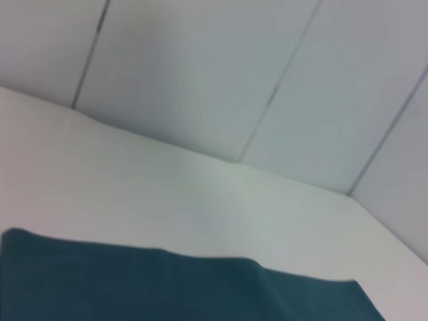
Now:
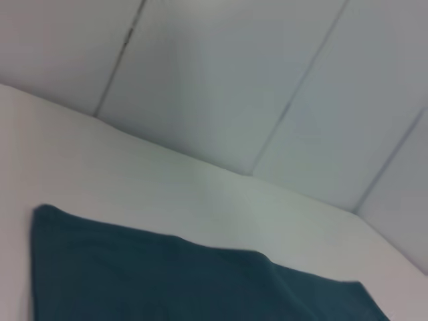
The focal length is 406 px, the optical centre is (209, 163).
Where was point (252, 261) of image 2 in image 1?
[242, 269]
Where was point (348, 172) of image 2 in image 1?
[342, 154]
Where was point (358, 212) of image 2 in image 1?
[352, 195]
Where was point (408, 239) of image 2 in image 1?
[403, 223]
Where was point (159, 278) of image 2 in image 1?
[139, 305]
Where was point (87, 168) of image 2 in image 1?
[61, 173]
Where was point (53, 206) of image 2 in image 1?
[23, 229]
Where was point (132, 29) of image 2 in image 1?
[107, 11]
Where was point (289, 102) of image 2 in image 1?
[280, 85]
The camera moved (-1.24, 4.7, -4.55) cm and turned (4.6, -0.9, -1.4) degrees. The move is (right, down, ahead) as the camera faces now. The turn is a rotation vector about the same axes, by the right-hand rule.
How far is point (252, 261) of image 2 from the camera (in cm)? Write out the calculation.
Match in image 1: (242, 269)
Lens distortion: small
Corrected for the turn = (242, 269) rotated by (-4.6, 0.9, 1.4) degrees = (246, 306)
Parallax in y = 306 - 261 = 45 px
Pixels from centre = 306 - 163 = 143 px
Depth = (focal length * move down - pixels from centre * move ahead) / parallax = (406 * 4.7 - 143 * (-4.55)) / 45 = (1908.2 - (-650.65)) / 45 = 2558.85 / 45 = 56.9 cm
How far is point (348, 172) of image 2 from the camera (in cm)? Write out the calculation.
Match in image 1: (342, 154)
Lens distortion: small
Corrected for the turn = (342, 154) rotated by (-4.6, 0.9, 1.4) degrees = (349, 190)
Parallax in y = 190 - 172 = 18 px
Pixels from centre = 190 - 163 = 27 px
Depth = (focal length * move down - pixels from centre * move ahead) / parallax = (406 * 4.7 - 27 * (-4.55)) / 18 = (1908.2 - (-122.85)) / 18 = 2031.05 / 18 = 112.8 cm
